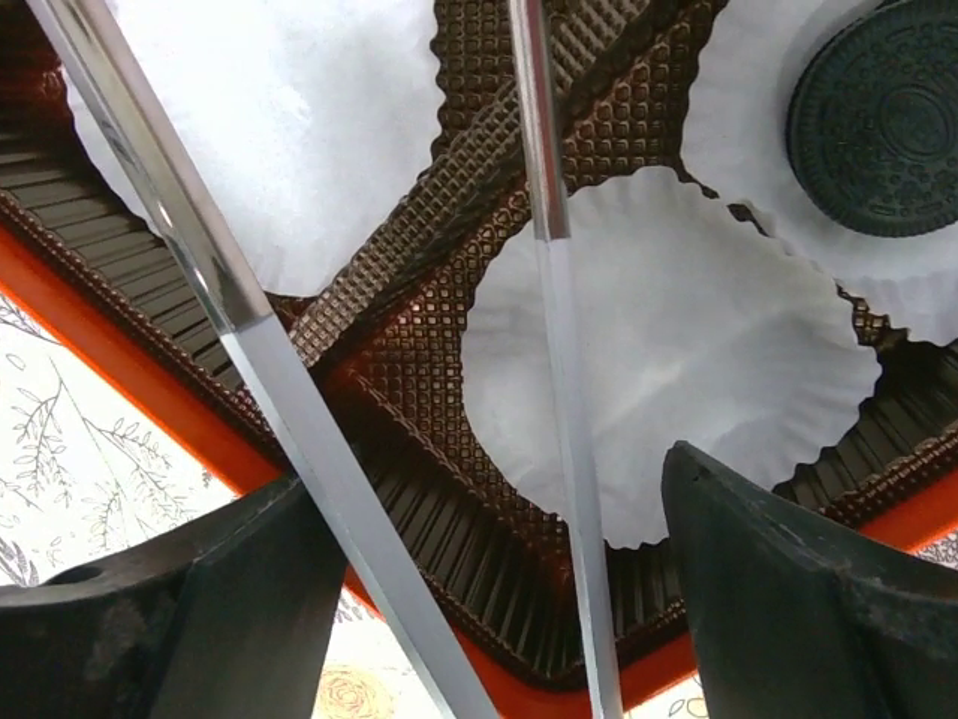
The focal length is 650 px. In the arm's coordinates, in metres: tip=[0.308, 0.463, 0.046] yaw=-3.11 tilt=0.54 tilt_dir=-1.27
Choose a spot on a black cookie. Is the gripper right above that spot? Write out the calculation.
Black cookie: pixel (915, 111)
Going straight down, the gripper lands at: (527, 395)
Offset right in the picture ≈ 0.081 m
Offset up in the picture ≈ 0.072 m
Picture right, in the arm's axes = (cos(yaw), sin(yaw)) = (cos(-3.11), sin(-3.11)) = (-1.000, -0.032)
Picture up, in the arm's axes = (-sin(yaw), cos(yaw)) = (0.032, -1.000)
Move = offset right · picture right + offset up · picture up = 0.081 · (-1.000, -0.032) + 0.072 · (0.032, -1.000) = (-0.079, -0.075) m
New position = tip + move = (0.308, 0.463) + (-0.079, -0.075) = (0.229, 0.388) m
Length of the move = √((-0.079)² + (-0.075)²) = 0.109 m
Lined up (within 0.02 m)? 0.109 ≥ 0.02, so no
